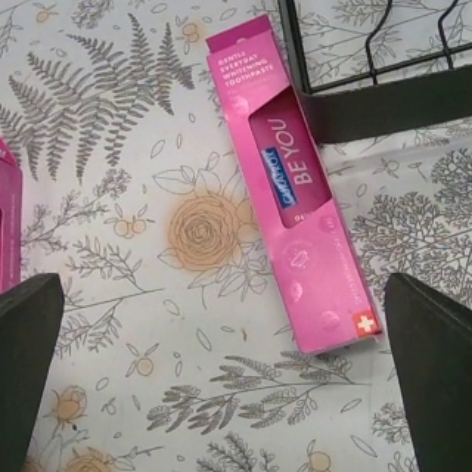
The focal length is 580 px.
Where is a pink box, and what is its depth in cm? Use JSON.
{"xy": [319, 278], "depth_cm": 25.6}
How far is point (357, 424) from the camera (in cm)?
26.8
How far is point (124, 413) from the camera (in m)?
0.298
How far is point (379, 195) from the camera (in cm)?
29.1
